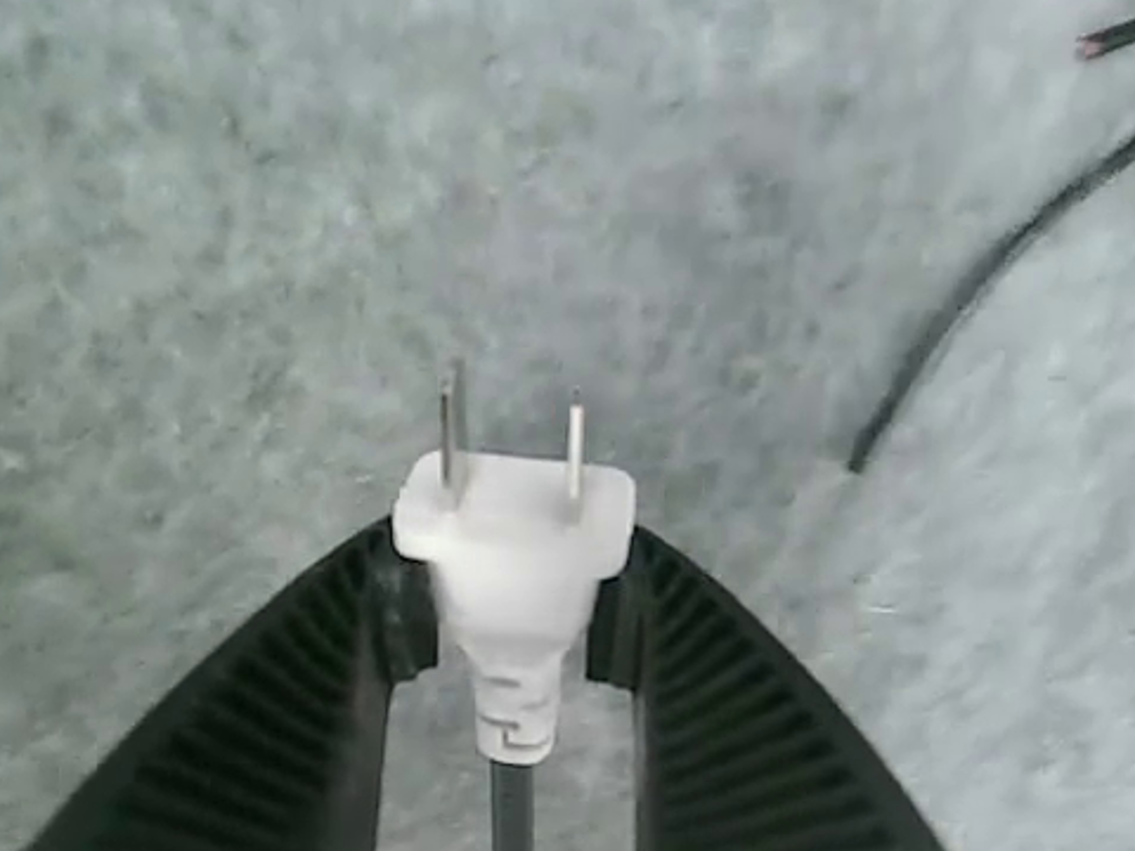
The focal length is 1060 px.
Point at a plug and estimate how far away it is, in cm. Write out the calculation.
Location: (516, 537)
Edges: (392, 523), (593, 602)
Size in pixels = √((593 - 392)² + (602 - 523)²) = 216 px
Actual size ≈ 2.3 cm
Depth = focal length × actual size / size in pixels = 1060 × 2.3 / 216 = 11.3 cm
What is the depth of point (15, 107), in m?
0.13
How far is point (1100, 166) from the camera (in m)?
0.18
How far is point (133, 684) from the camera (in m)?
0.18
